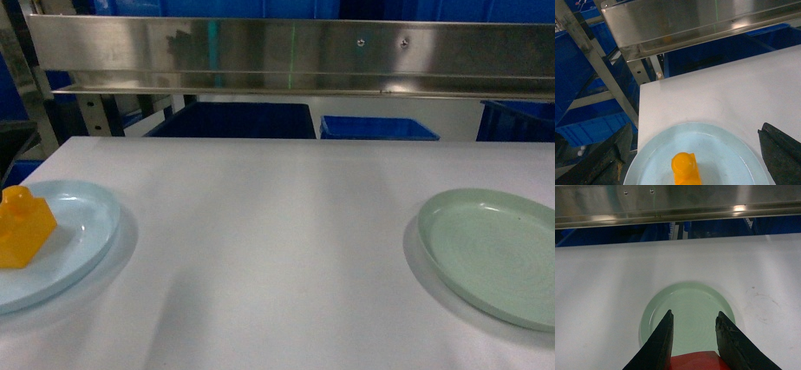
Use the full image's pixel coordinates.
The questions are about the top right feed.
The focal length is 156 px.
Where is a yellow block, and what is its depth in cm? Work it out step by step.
Location: (686, 169)
Edges: (673, 172), (697, 167)
Size in the image = sqrt((697 - 673)^2 + (172 - 167)^2) = 25 px
Real size ≈ 2.9 cm
Depth = focal length * real size / size in the image = 156 * 2.9 / 25 = 18.1 cm
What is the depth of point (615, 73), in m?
0.48
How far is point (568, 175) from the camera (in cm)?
6.2
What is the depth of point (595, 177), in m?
0.07
